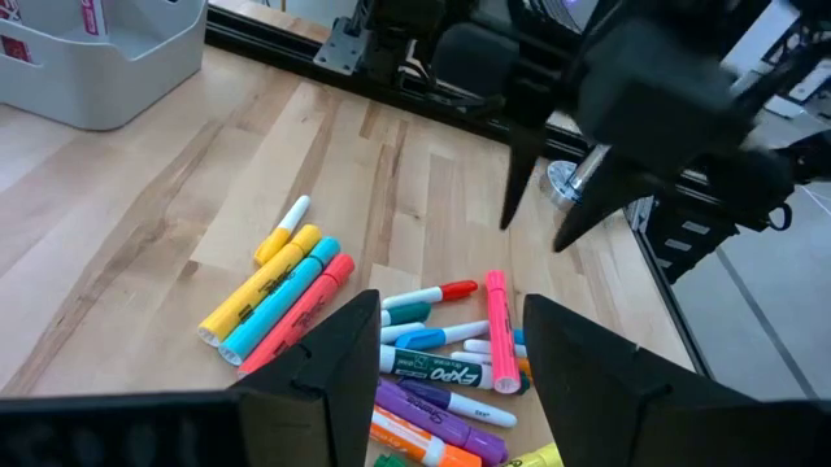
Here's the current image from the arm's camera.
[request] Which direction and how far sideways to align the fingertips with the red marker seen at [287, 332]?
Options: right by 9.5cm | left by 9.5cm
[reply] left by 9.5cm
[request] Which direction and how far sideways to align the fingertips with the teal marker seen at [249, 332]?
Options: right by 11.5cm | left by 11.5cm
[reply] left by 11.5cm
[request] Which direction and how far sideways to align the fingertips with the red cap seen at [460, 289]?
Options: right by 2.3cm | left by 2.3cm
[reply] right by 2.3cm
[request] Which direction and how far sideways to align the fingertips with the pink highlighter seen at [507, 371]?
Options: left by 4.8cm | right by 4.8cm
[reply] right by 4.8cm
